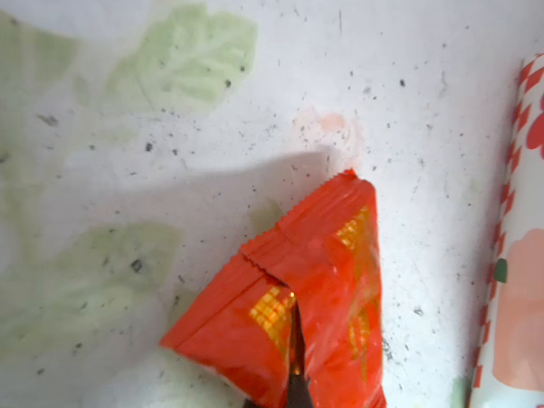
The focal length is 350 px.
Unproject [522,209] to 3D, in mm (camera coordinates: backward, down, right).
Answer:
(-176, 3, 125)

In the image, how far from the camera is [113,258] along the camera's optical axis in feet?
0.34

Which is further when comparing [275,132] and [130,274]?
[275,132]

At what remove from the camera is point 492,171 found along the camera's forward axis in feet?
0.67

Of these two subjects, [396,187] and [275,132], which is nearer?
[275,132]

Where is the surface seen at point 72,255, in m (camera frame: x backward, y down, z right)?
(-0.100, 0.013, -0.055)

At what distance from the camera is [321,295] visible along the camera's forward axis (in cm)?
9.7

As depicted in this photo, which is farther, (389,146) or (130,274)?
(389,146)

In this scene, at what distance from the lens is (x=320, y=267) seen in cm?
9.9

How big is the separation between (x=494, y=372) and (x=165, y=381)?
160 millimetres

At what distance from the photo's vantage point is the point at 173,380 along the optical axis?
116 mm

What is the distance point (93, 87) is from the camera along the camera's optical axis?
3.92 inches

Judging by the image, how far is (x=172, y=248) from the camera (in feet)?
0.37

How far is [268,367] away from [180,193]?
56mm

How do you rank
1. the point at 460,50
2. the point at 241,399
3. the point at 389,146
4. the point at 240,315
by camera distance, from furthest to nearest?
the point at 460,50 → the point at 389,146 → the point at 241,399 → the point at 240,315

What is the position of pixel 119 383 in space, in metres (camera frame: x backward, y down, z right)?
(-0.108, 0.050, -0.045)

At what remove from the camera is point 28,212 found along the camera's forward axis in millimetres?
94

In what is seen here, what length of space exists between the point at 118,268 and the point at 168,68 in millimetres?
58

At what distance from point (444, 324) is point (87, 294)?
0.563ft

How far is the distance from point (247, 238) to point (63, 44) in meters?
0.08

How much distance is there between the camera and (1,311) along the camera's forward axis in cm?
9.2

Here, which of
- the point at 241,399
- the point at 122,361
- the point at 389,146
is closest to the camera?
the point at 122,361
